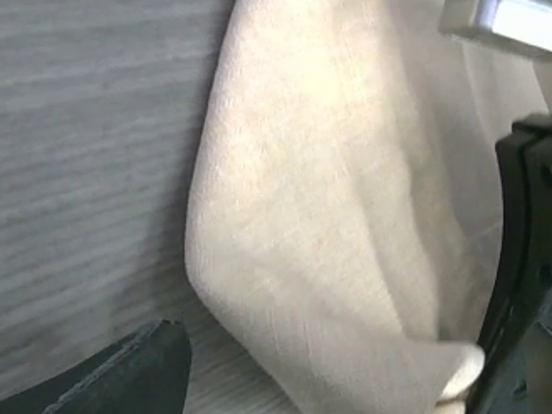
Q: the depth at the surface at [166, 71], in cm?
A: Maybe 19.9 cm.
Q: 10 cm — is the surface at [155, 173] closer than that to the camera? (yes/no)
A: No.
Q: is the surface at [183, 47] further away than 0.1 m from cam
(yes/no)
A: Yes.
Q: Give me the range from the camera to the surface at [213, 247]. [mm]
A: Roughly 195 mm from the viewpoint.
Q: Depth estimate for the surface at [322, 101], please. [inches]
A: Estimated at 9.0 in.
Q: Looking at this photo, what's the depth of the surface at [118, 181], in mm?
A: Around 186 mm.
